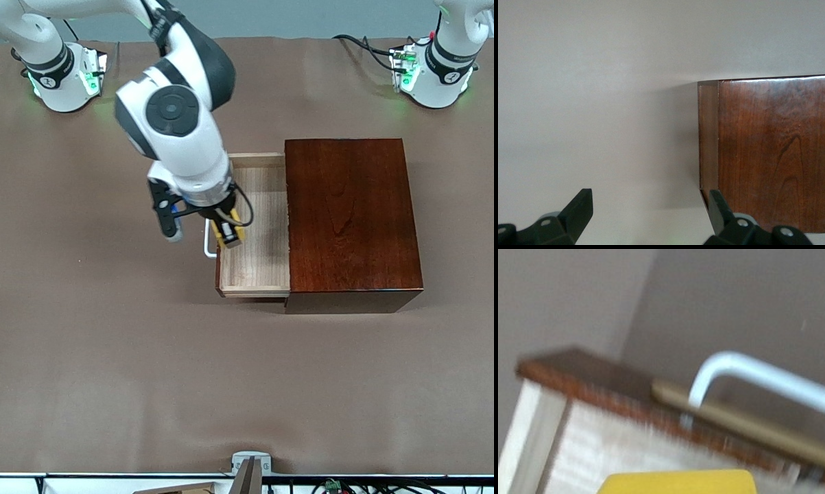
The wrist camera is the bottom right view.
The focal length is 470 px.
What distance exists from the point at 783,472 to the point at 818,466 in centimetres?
2.4

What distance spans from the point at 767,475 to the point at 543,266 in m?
0.273

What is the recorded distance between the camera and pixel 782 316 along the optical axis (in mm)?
372

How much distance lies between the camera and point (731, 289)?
1.231 ft

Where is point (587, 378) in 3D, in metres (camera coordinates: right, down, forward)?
(-0.034, 0.003, 0.226)

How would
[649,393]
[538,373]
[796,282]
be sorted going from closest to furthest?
[538,373], [649,393], [796,282]

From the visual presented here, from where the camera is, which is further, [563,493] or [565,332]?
[565,332]

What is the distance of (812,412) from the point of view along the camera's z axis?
0.383 m

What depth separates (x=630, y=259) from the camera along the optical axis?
1.262 feet

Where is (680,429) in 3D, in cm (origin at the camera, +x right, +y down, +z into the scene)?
(0.9, 2.6, 21.3)

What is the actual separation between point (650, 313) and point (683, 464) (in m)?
0.149

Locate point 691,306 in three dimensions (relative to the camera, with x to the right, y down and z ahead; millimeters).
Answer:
(25, -53, 384)

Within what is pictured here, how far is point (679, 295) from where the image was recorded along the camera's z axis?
0.384 m

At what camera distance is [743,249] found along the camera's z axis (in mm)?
367

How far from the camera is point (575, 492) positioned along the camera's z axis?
0.303 meters

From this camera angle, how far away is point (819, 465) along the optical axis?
0.733 ft

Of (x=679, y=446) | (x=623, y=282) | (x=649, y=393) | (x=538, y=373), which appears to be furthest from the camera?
(x=623, y=282)

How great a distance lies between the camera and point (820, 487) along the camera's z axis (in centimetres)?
21.8

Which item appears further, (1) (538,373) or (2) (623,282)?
(2) (623,282)

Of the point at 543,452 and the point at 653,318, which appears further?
the point at 653,318

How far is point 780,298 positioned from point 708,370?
0.514 ft

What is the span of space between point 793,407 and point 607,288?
0.604 ft
